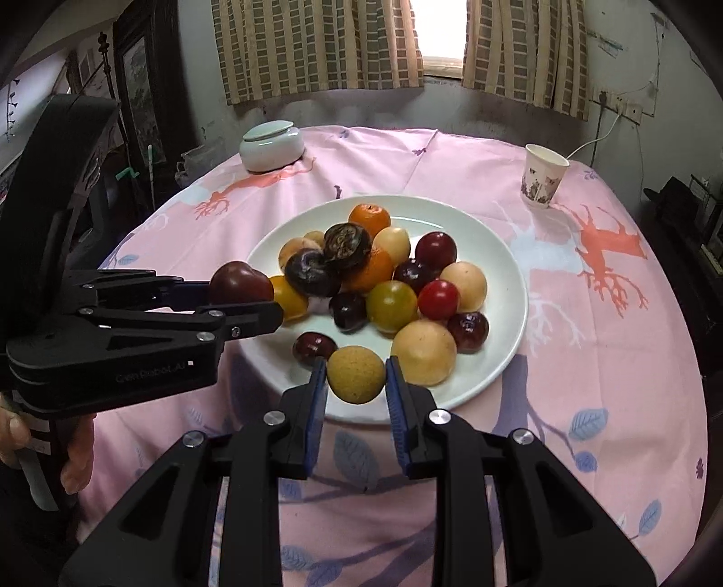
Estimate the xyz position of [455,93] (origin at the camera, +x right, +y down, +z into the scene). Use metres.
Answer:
(0.366, -0.760, 0.794)

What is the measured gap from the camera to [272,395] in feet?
0.64

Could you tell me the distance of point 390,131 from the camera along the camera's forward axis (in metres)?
0.57

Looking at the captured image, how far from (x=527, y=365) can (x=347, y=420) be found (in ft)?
0.49

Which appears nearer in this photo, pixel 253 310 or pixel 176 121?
pixel 253 310

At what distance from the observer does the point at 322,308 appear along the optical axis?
24.1 centimetres

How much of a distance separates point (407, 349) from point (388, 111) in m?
1.10

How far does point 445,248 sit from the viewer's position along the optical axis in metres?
0.23

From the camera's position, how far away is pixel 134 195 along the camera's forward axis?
1330 millimetres

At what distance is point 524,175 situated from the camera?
33.1 cm

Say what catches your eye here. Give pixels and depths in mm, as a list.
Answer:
- plum (240, 282): 147 mm
- small tan-yellow fruit (356, 374): 108 mm

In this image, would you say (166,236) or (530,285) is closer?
(530,285)

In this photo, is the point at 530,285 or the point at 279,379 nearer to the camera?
the point at 279,379

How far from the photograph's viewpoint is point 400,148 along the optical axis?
1.621ft

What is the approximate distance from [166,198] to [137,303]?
1.72 m

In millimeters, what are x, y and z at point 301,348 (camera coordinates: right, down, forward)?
(-39, 37, 188)

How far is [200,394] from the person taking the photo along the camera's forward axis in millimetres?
194

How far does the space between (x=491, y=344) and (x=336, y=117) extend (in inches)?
46.58
